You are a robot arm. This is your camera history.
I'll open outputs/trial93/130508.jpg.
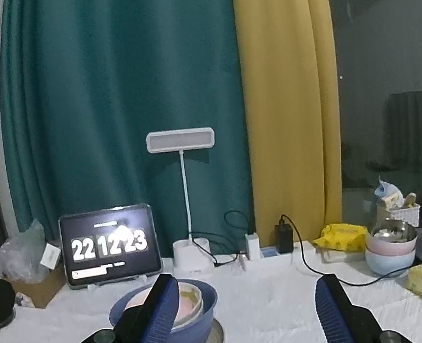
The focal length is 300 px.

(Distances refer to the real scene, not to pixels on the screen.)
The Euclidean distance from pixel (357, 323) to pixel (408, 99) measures 134.8 cm.
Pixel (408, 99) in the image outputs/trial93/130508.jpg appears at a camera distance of 108.2 cm.
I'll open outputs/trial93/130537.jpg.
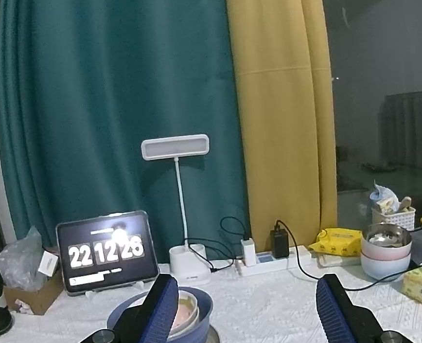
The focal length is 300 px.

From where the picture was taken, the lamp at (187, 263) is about 71.2 cm away.
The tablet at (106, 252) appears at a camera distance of 69.7 cm.
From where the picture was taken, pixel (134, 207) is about 79.9 cm away.
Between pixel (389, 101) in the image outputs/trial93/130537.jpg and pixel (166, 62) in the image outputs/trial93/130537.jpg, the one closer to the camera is pixel (166, 62) in the image outputs/trial93/130537.jpg.
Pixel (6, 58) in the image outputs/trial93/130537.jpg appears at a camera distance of 62.3 cm.
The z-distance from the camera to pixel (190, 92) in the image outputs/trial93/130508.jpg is 72.4 cm.
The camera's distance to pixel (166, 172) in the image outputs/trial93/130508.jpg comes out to 75.0 cm.
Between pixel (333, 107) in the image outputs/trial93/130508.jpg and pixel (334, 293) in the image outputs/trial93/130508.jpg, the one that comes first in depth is pixel (334, 293) in the image outputs/trial93/130508.jpg.
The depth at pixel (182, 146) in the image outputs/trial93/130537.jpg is 67.7 cm.
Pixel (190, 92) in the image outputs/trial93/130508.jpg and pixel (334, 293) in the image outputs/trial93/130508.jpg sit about 68.2 cm from each other.
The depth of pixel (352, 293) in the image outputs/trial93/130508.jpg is 51.4 cm.
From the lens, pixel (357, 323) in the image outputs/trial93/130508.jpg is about 7.3 cm away.
